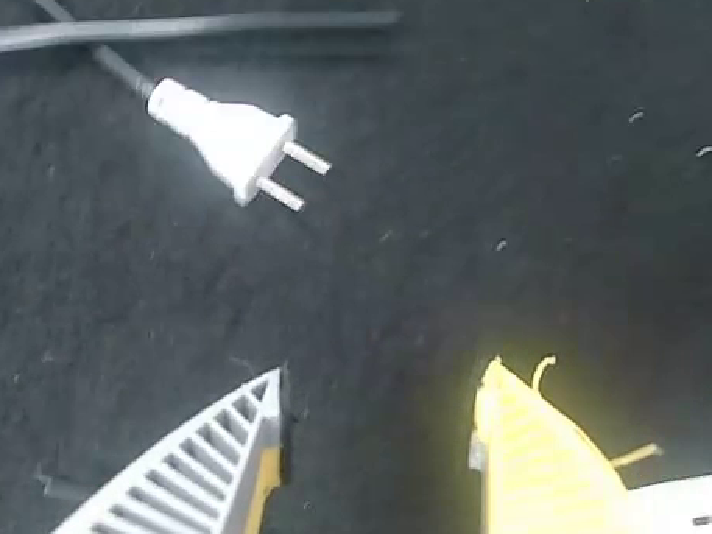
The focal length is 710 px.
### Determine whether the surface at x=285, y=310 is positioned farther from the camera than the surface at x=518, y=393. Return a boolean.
True

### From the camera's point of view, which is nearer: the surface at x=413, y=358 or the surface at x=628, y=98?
The surface at x=413, y=358

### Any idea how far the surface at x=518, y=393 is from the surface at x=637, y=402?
Roughly 9.4 centimetres

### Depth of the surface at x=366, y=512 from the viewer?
Roughly 18.4 centimetres

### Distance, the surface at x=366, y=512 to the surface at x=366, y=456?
Roughly 1.4 centimetres

